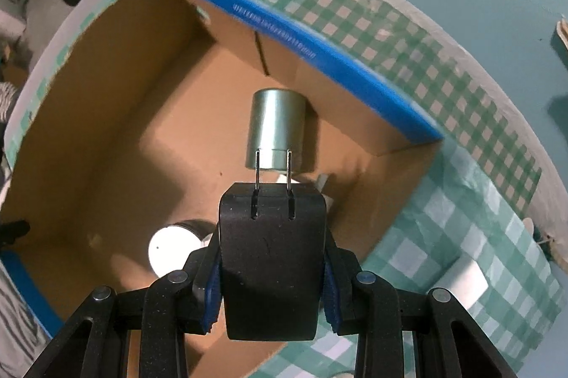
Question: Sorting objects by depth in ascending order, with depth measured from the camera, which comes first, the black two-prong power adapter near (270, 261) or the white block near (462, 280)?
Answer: the black two-prong power adapter

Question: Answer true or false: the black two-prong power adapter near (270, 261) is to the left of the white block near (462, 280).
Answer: true

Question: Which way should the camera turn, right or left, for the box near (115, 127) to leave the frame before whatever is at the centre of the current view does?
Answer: right

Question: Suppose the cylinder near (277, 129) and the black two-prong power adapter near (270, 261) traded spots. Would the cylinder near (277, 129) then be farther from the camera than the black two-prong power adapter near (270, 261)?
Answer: no

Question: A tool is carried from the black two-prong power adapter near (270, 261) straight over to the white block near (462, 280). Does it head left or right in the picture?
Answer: right

